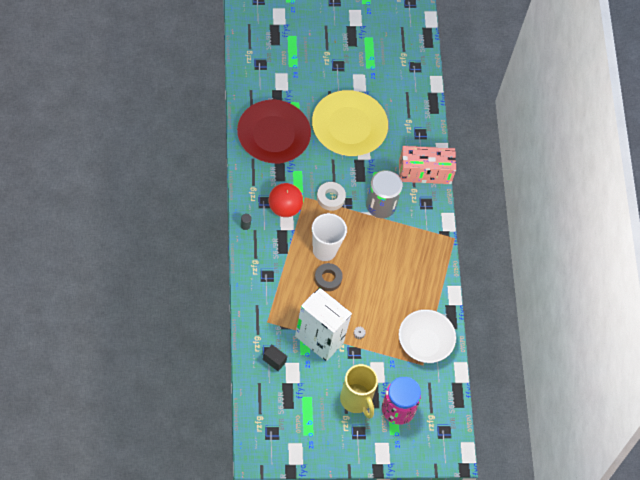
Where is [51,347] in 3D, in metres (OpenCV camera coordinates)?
(-0.705, 0.282, 4.481)

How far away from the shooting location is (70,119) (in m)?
4.799

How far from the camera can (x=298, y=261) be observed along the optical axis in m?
3.993

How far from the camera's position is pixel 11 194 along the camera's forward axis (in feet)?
15.335

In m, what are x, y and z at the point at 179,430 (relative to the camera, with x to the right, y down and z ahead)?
(-0.363, 0.492, 4.411)

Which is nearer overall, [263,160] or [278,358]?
[278,358]

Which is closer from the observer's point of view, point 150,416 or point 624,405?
point 624,405

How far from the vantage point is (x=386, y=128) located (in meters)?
4.163

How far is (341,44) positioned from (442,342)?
0.840m

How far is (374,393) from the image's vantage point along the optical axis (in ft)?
12.665

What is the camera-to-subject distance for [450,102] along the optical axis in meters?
4.947

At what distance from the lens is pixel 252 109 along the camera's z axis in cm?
415.2

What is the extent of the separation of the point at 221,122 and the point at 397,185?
39.16 inches

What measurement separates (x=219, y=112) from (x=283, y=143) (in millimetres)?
764

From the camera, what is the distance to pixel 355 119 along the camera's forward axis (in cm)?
418.0

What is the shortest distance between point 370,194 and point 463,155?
0.921 metres

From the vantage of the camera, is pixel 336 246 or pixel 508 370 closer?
pixel 336 246
